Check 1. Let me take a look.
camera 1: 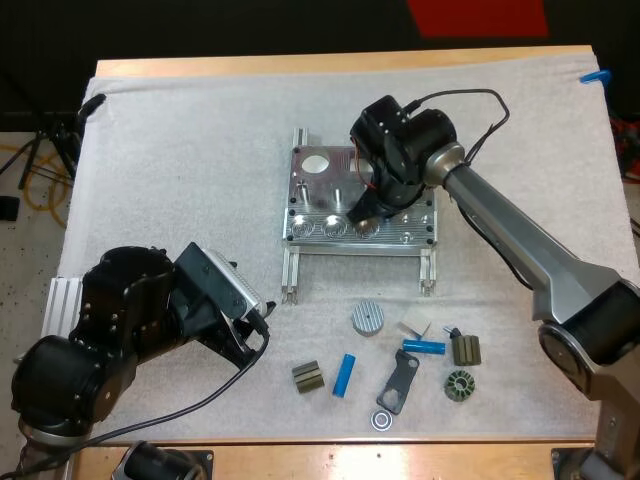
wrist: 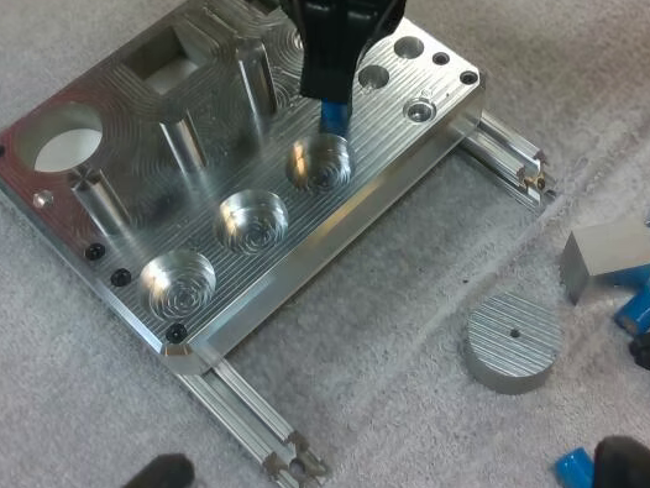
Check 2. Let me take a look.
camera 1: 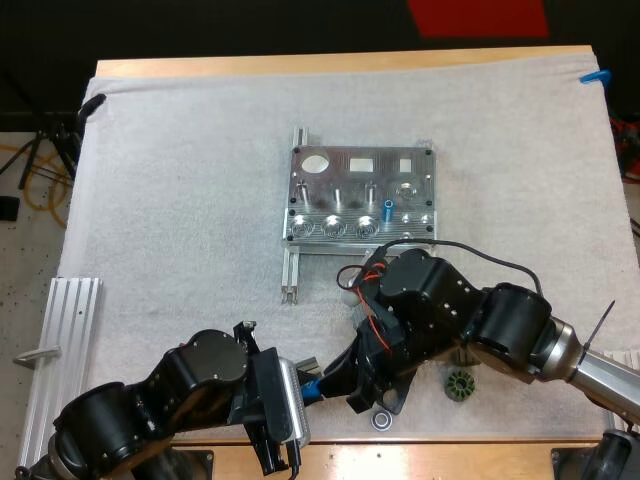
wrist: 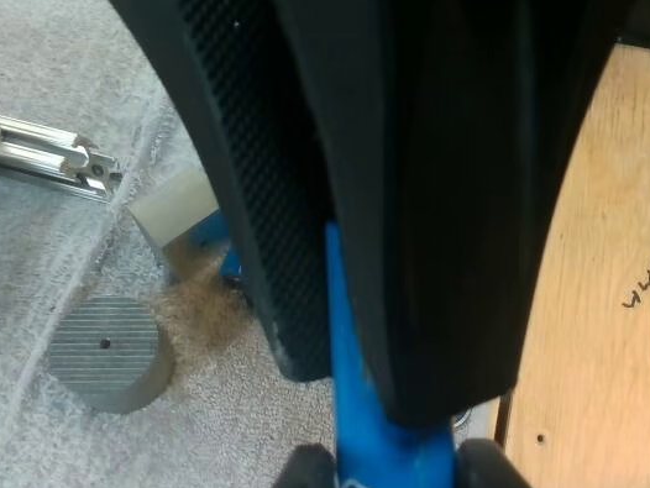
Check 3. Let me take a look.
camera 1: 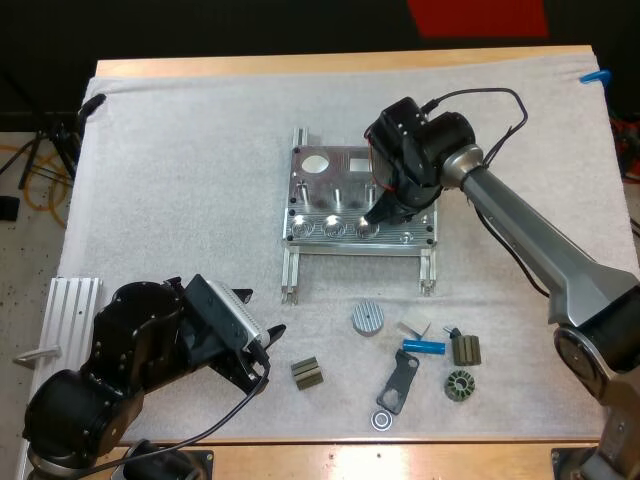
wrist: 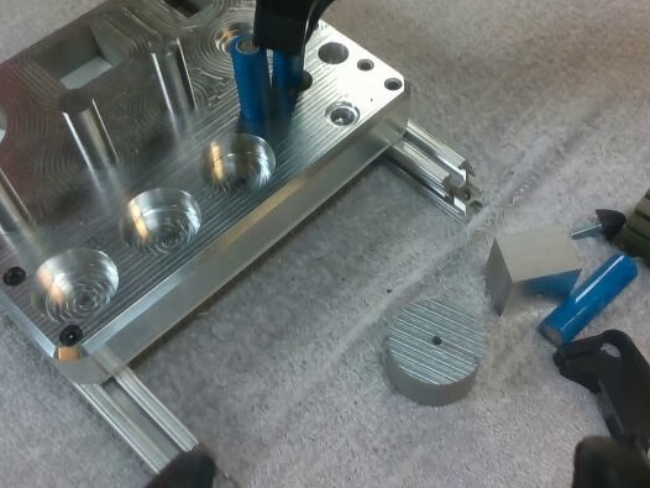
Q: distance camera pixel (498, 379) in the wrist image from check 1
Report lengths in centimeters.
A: approximately 39.4 cm
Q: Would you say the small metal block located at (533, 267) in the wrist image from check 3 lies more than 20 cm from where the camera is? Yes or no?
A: yes
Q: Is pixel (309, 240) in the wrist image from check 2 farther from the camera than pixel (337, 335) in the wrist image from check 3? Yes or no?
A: no
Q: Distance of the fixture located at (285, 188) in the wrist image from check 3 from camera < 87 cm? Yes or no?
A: yes
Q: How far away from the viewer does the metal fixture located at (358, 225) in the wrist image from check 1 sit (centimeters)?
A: approximately 43.4 cm
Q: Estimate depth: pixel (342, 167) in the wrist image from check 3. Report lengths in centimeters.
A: approximately 43.1 cm
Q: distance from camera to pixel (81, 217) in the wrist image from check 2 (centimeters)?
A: approximately 41.6 cm
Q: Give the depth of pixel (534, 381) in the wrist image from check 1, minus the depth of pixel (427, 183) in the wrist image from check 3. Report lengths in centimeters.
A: -6.1 cm
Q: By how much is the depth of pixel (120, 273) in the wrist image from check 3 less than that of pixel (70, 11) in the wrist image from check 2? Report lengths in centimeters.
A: 11.2 cm
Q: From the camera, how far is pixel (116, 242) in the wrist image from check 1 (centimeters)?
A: approximately 40.9 cm
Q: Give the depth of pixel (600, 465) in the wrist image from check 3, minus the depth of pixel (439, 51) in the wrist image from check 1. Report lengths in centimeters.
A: -36.5 cm
